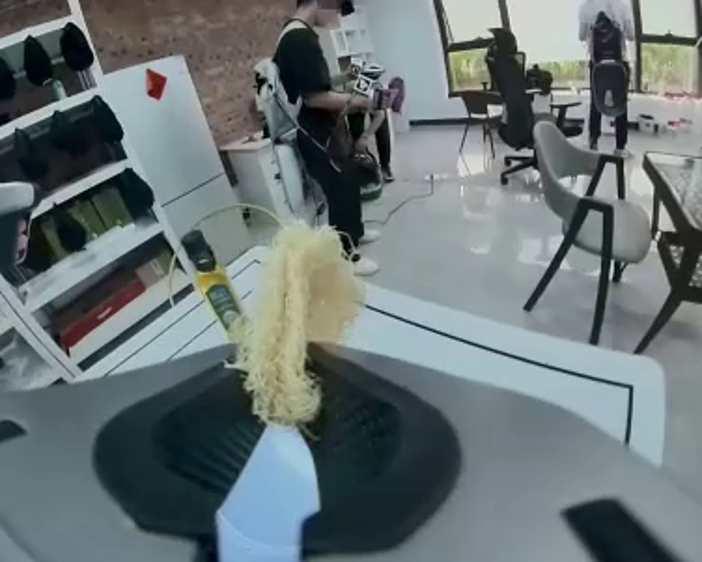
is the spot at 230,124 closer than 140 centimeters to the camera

no

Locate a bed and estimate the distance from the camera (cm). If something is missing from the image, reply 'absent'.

absent

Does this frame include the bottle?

yes

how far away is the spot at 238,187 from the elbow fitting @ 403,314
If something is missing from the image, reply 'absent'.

absent

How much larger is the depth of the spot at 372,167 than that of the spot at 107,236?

Along the optical axis, the spot at 372,167 is offset behind the spot at 107,236 by 99 centimeters.

